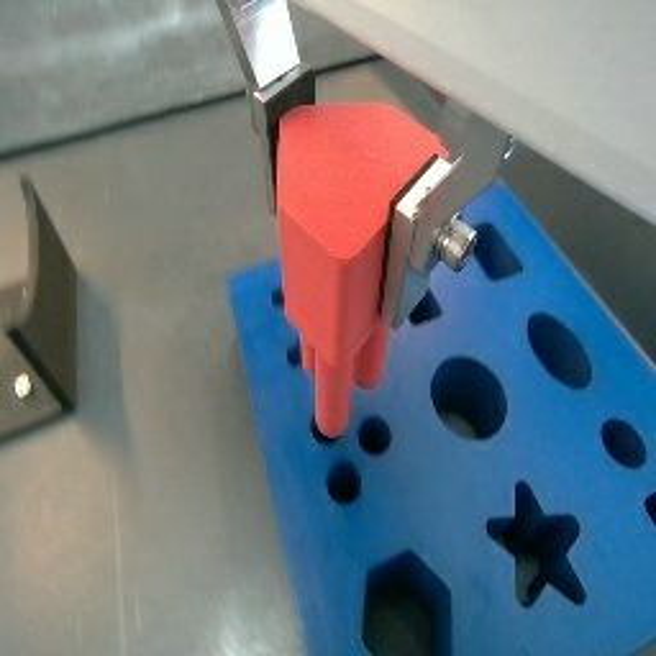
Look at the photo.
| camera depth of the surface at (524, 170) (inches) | 15 |
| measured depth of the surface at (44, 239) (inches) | 12 |
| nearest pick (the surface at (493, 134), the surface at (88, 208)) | surface at (493, 134) |
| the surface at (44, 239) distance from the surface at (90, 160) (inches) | 7 |
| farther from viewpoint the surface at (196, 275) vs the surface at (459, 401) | surface at (196, 275) |
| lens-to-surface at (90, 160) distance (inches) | 17 |
